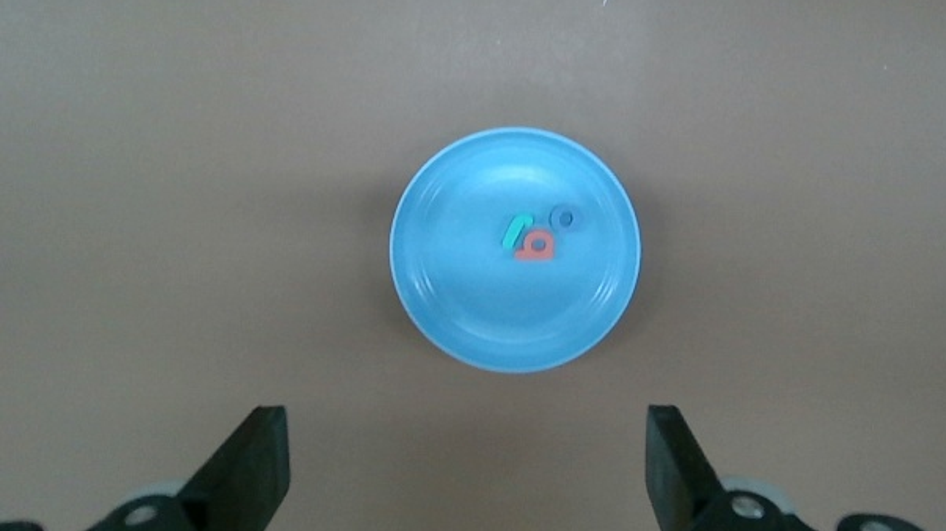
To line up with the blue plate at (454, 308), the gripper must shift left.
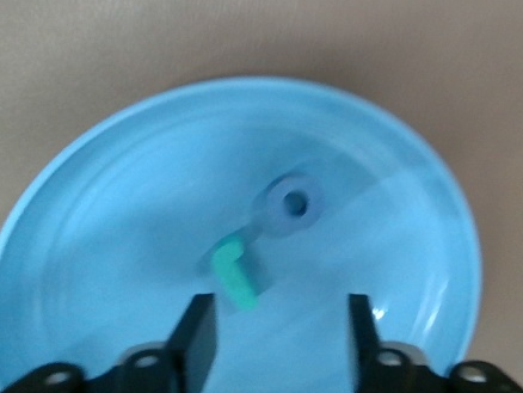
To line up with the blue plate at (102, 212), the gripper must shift left.
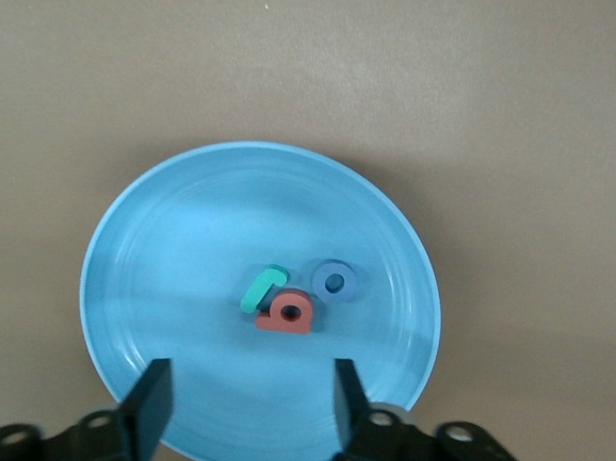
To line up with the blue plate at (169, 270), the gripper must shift left.
